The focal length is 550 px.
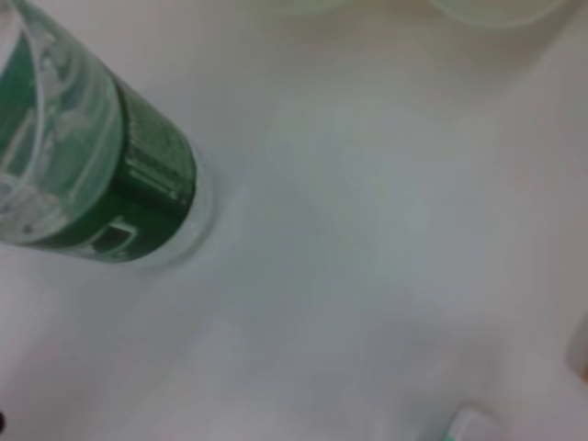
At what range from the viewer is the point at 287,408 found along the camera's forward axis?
0.681 feet

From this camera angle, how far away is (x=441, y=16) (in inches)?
8.78

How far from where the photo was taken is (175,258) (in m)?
0.23

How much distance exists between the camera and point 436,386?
200mm

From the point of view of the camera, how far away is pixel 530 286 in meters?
0.20

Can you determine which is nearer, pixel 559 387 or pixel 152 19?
pixel 559 387

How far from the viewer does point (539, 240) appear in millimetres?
202

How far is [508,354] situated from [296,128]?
0.12m

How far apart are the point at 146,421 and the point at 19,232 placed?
0.355ft

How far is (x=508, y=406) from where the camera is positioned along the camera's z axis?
0.20 metres

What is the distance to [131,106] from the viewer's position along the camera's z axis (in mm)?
157

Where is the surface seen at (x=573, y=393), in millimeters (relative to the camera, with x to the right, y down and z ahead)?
(93, 59, 192)

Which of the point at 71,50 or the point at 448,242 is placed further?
the point at 448,242

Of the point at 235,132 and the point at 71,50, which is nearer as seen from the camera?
the point at 71,50

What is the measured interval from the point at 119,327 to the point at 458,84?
0.540ft

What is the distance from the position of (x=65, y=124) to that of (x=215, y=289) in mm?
106

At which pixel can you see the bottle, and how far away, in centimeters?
[91,175], 14.1 centimeters

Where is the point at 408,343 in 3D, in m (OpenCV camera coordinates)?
(0.039, 0.044, 0.204)
